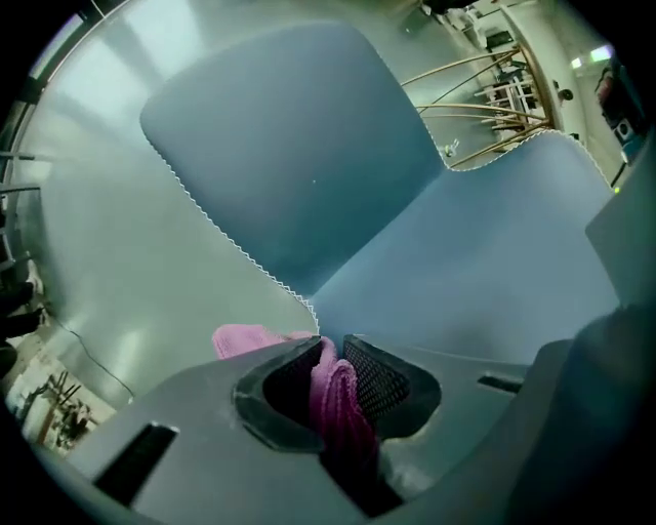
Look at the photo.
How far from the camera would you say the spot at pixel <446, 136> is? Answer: about 0.691m
